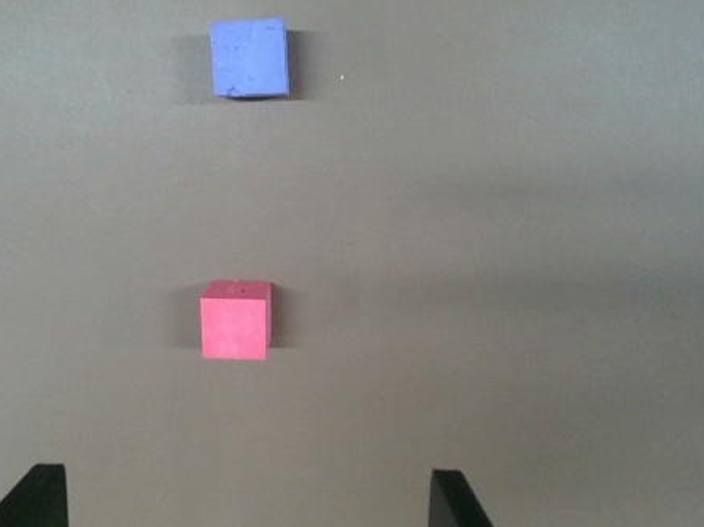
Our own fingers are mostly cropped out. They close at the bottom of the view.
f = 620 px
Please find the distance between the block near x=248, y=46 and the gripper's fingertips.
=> Approximately 42.5 cm.
